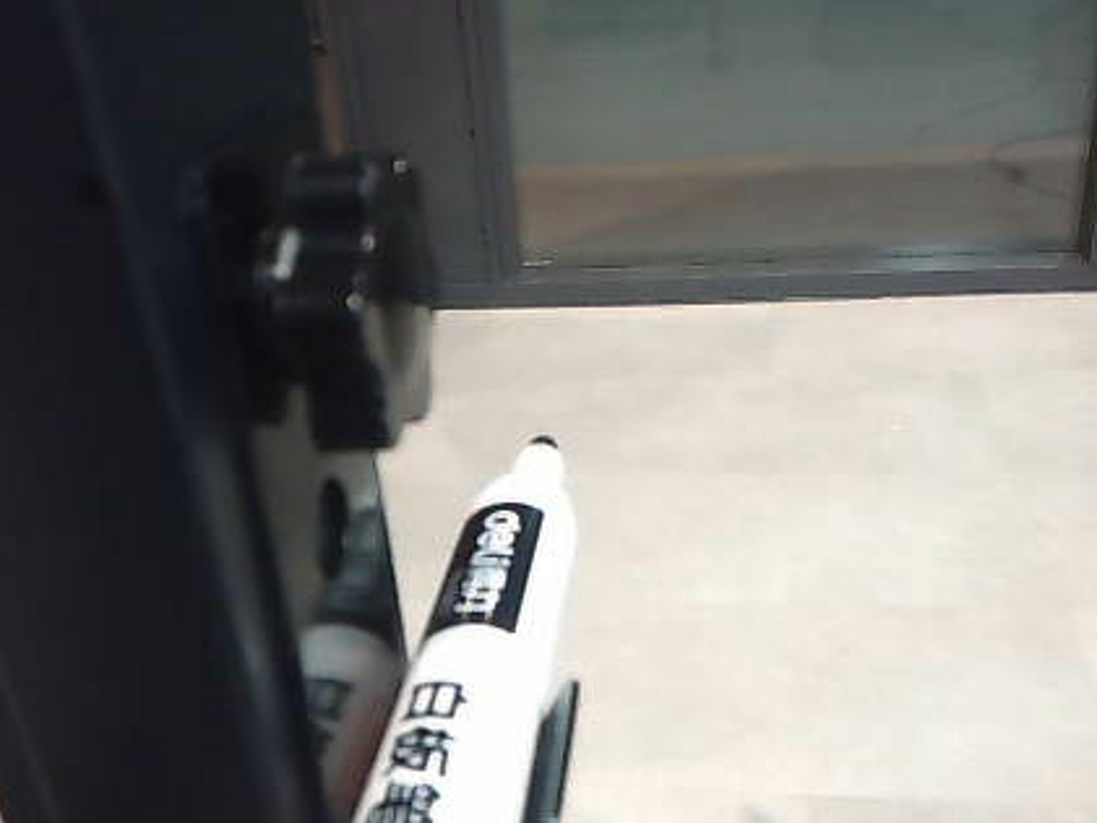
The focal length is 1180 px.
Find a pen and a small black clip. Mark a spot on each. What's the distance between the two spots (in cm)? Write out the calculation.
Pen: pixel (457, 746), depth ≈ 10.7 cm
Small black clip: pixel (548, 785), depth ≈ 11.1 cm
Gap in the image plane ≈ 1.0 cm
Depth gap = 11.1 - 10.7 = 0.4 cm
Straight-line distance = sqrt(gap in the image plane^2 + depth gap^2) = sqrt(1.0^2 + 0.4^2) = 1.1 cm
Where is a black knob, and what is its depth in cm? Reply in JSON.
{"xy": [327, 277], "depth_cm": 8.0}
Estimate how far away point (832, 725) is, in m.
1.242
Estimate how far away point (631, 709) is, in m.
1.284
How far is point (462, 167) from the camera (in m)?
1.995
